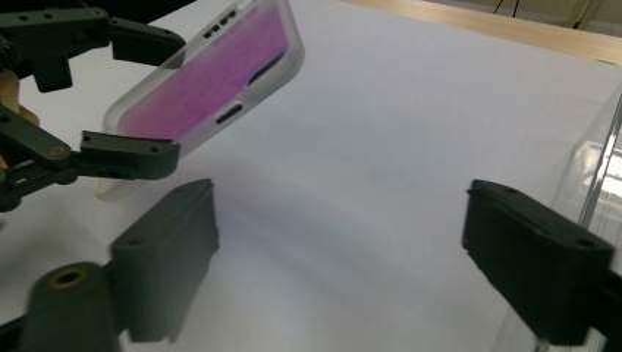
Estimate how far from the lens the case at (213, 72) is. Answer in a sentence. In this image, the depth of the case at (213, 72) is roughly 0.175 m.
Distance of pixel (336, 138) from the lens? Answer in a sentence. The distance between the lens and pixel (336, 138) is 0.277 m.
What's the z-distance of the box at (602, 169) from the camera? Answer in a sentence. The distance between the lens and the box at (602, 169) is 0.140 m.
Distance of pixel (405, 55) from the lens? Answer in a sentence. In this image, the depth of pixel (405, 55) is roughly 0.349 m.
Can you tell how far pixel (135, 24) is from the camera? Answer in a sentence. From the viewpoint of this photo, pixel (135, 24) is 0.184 m away.
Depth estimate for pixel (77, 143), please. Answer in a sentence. The distance from the camera to pixel (77, 143) is 0.317 m.
